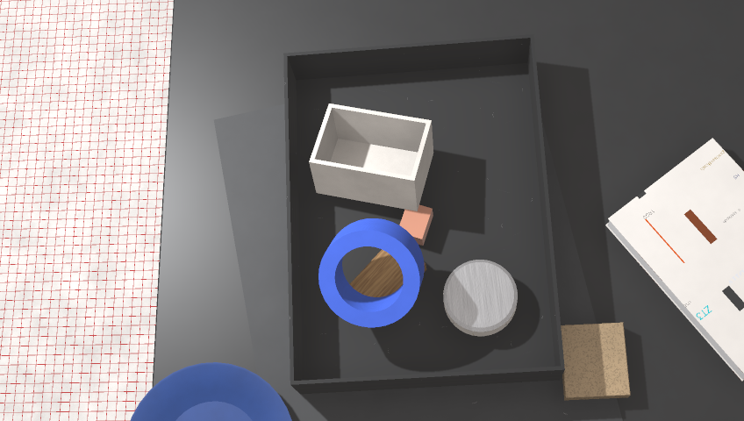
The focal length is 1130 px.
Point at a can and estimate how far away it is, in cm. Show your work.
Location: (480, 297)
Edges: (480, 260), (480, 335)
Apparent size = 335 - 260 = 75 px
Real size: about 8.7 cm
Distance from the camera = focal length * real size / apparent size = 1130 * 8.7 / 75 = 131.1 cm
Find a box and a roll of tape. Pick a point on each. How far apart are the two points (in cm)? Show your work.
Box: at (595, 361), depth: about 127.2 cm
Roll of tape: at (358, 302), depth: about 126.9 cm
Difference across the image: about 27.5 cm
Depth difference = 127.2 - 126.9 = 0.3 cm
Straight-line distance = sqrt(difference across the image^2 + depth difference^2) = sqrt(27.5^2 + 0.3^2) = 27.5 cm
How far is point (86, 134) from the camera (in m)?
2.16
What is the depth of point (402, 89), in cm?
141.1
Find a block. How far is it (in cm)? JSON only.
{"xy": [418, 223], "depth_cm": 132.8}
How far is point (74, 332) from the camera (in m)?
2.04
